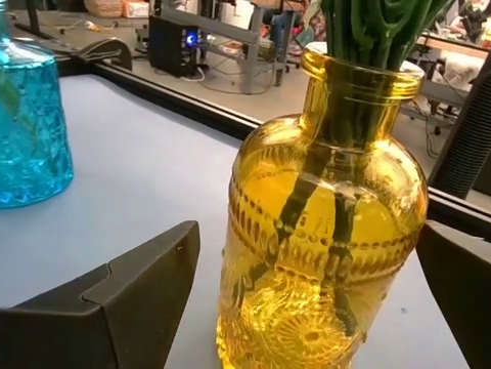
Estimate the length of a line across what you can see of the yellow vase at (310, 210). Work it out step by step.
Real span: about 5.8 cm
Edges: (229, 203), (424, 221)
Apparent span = sqrt((424 - 229)^2 + (221 - 203)^2) = 196 px
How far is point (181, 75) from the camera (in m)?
3.08
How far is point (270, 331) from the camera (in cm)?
11.1
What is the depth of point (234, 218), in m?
0.10
